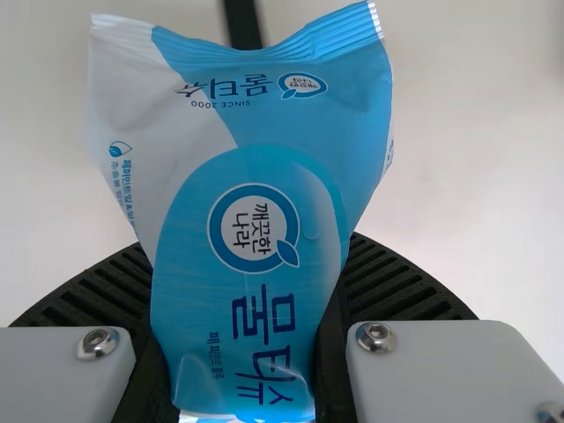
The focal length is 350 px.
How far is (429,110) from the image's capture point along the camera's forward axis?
0.604 ft

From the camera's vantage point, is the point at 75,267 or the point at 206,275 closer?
the point at 206,275

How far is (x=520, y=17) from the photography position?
0.587 ft

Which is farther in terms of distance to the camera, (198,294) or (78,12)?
(78,12)

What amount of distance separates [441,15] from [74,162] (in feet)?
0.685

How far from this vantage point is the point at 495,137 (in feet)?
0.612

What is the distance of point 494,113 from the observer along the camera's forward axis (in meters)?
0.185

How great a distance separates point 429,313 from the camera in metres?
0.075

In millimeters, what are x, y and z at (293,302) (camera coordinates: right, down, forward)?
(2, 20, 74)

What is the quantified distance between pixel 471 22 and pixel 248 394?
0.203 metres

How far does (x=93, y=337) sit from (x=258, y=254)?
35 mm

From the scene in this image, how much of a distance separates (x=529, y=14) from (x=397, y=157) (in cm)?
9.9

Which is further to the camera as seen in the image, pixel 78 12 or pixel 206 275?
pixel 78 12

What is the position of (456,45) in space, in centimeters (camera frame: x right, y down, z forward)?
(9.2, -8.7, 18.0)

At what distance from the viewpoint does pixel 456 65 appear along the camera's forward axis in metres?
0.181

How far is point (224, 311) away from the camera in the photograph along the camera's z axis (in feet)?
0.240

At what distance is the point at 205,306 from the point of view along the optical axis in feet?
0.240

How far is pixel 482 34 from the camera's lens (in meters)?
0.180

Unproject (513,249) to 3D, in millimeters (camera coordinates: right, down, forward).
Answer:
(131, 22, 195)

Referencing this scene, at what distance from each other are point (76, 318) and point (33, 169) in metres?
0.151
